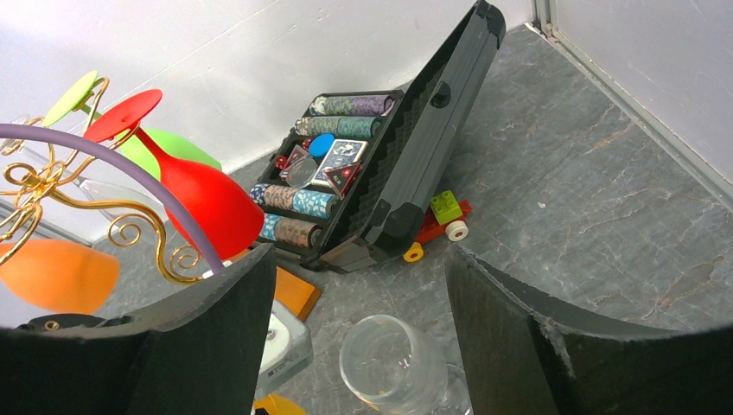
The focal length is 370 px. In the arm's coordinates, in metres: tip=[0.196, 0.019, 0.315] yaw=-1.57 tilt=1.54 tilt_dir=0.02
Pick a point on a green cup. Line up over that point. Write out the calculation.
Green cup: pixel (176, 146)
Where the gripper would land: (499, 393)
Error right in the image ≈ -0.275 m
Error up in the image ≈ 0.246 m
Image right, in the arm's axes = (cos(yaw), sin(yaw)) = (cos(-1.57), sin(-1.57)) = (0.001, -1.000)
Image up, in the arm's axes = (-sin(yaw), cos(yaw)) = (1.000, 0.001)
Move = error right × image right + error up × image up = -0.275 × (0.001, -1.000) + 0.246 × (1.000, 0.001) = (0.246, 0.275) m
Target = tip + move = (0.196, 0.019) + (0.246, 0.275) = (0.442, 0.294) m
Distance to move = √(0.246² + 0.275²) = 0.369 m
Already lined up (within 0.02 m)? 0.369 ≥ 0.02, so no
